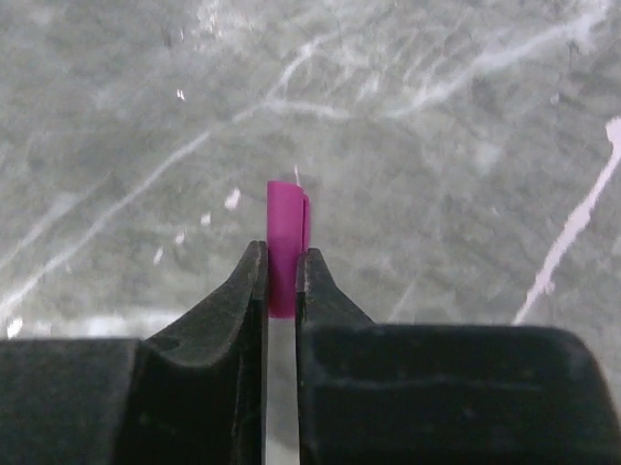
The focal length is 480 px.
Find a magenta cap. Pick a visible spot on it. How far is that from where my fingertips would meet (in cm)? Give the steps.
Where the fingertips would meet: pixel (290, 258), depth ≈ 14.9 cm
Magenta cap: pixel (288, 201), depth ≈ 14.8 cm
Ahead = object depth − fingertip depth = 14.8 − 14.9 = -0.1 cm
Right of the fingertips ≈ 0.0 cm
Down from the fingertips ≈ -1.8 cm
Straight-line distance = √(ahead² + right² + down²) = √((-0.1)² + 0.0² + (-1.8)²) = 1.8 cm
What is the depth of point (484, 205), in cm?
16.0
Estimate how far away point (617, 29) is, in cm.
16.6
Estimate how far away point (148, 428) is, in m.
0.05
